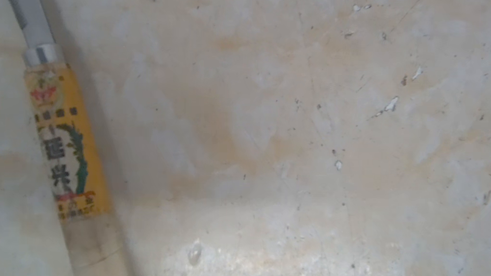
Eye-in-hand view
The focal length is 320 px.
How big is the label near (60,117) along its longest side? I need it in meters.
0.063 m.

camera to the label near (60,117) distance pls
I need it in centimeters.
13.6 cm.

